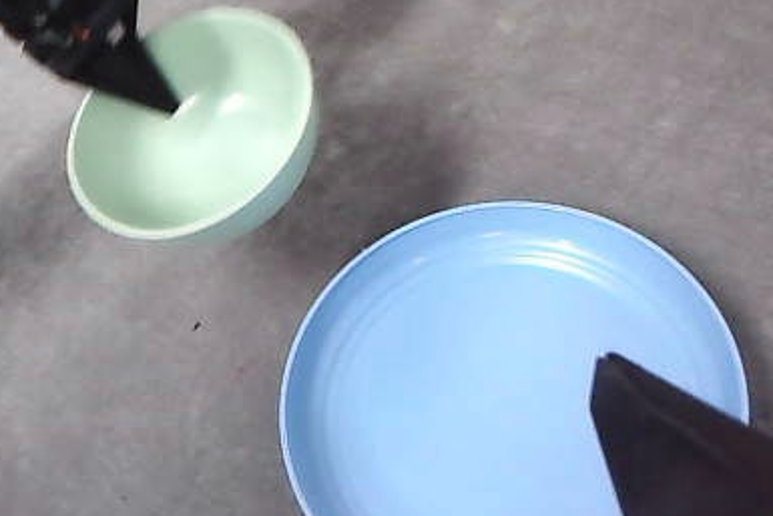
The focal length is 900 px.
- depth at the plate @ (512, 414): 41 cm.
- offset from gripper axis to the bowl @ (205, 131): Left: 3 cm; down: 9 cm.
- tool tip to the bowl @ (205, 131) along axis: 37 cm.
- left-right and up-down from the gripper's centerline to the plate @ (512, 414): Right: 11 cm; down: 18 cm.
